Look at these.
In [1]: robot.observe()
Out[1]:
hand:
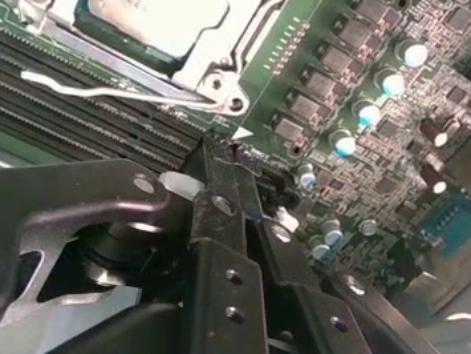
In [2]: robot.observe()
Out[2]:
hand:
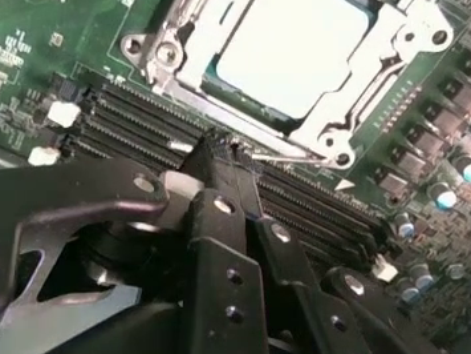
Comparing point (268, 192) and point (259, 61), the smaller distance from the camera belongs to point (259, 61).
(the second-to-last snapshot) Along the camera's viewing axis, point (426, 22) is 0.20 metres out.
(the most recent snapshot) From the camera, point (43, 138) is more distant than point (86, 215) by 0.09 metres.
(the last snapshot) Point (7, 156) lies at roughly 0.20 metres from the camera.
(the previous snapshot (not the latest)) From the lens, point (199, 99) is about 0.20 metres away.
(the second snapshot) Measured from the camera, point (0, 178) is 0.09 metres away.
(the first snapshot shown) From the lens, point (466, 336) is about 0.20 metres away.
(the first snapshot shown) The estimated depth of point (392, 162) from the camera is 0.23 metres.
